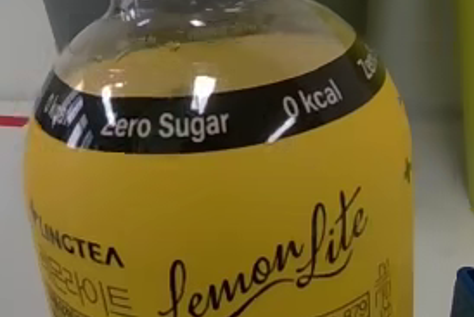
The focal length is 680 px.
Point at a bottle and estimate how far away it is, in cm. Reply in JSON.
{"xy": [220, 210], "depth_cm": 8.4}
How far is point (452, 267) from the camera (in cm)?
31.4
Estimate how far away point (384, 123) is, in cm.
9.5
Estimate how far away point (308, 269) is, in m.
0.088
